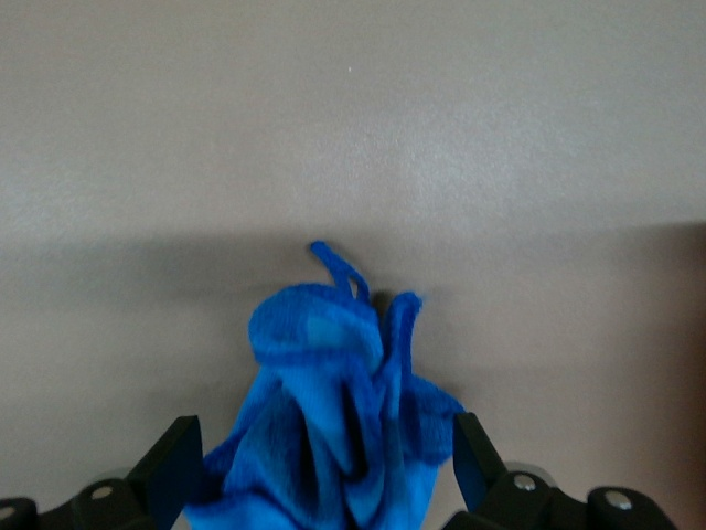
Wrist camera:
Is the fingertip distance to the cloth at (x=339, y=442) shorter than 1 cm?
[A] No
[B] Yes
A
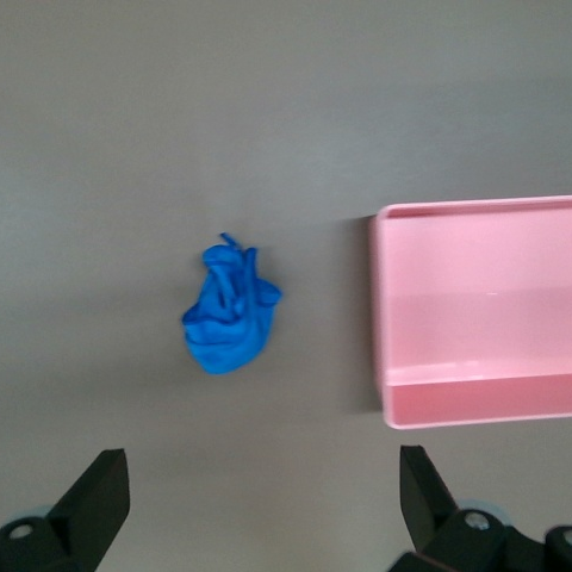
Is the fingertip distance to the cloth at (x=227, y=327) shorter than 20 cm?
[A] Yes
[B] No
B
